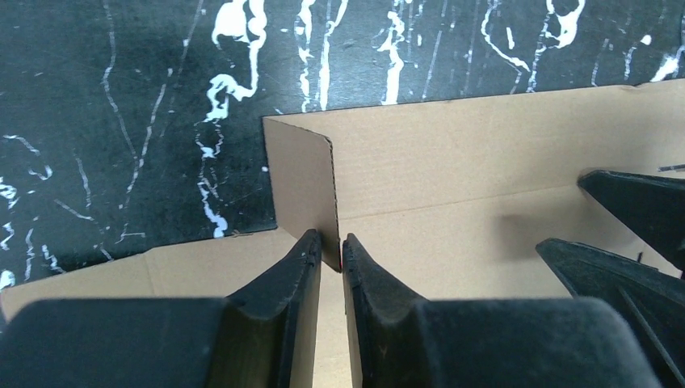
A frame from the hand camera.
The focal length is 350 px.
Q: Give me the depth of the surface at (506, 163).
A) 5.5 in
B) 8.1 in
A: B
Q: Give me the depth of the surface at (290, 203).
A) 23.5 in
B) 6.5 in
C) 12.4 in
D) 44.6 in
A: B
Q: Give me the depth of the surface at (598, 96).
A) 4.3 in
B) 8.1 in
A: B
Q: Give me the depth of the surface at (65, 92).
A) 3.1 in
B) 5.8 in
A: B
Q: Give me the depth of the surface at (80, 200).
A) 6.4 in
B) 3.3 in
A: A
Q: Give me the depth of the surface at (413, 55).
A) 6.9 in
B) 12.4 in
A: A
